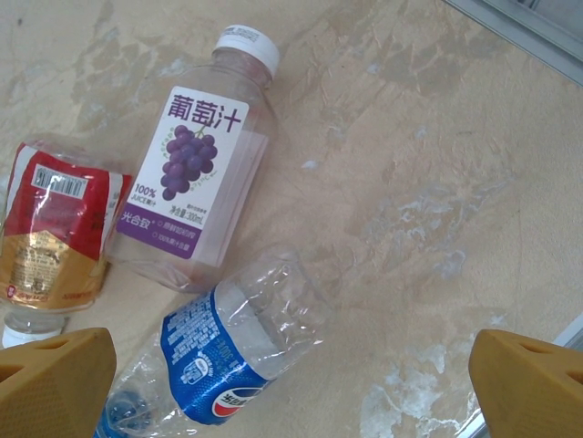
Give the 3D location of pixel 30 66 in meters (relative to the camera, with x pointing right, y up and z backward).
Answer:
(-0.219, 0.127, -0.301)

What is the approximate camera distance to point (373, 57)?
236mm

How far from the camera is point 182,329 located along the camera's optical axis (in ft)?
0.607

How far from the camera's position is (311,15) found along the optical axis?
25.2 cm

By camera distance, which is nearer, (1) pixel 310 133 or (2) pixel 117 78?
(1) pixel 310 133

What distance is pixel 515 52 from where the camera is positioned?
8.52 inches

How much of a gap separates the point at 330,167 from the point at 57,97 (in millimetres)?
231

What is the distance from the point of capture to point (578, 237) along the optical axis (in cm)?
19.0

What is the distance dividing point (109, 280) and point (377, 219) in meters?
0.183

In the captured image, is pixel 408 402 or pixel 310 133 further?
pixel 310 133

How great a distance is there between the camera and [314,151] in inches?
9.11

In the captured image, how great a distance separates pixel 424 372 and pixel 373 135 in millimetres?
140

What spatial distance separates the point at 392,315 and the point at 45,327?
0.698 ft

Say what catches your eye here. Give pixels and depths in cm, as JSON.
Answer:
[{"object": "crushed blue-labelled bottle", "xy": [229, 347], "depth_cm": 17.0}, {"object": "red-and-gold-labelled bottle", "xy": [59, 229], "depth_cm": 19.6}, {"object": "grape-juice bottle", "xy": [196, 174], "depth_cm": 20.1}]

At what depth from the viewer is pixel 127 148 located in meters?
0.263

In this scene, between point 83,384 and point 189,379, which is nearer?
point 83,384

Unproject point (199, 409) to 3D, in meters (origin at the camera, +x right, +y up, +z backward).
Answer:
(-0.044, -0.093, -0.173)

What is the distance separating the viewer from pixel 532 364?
2.80 inches
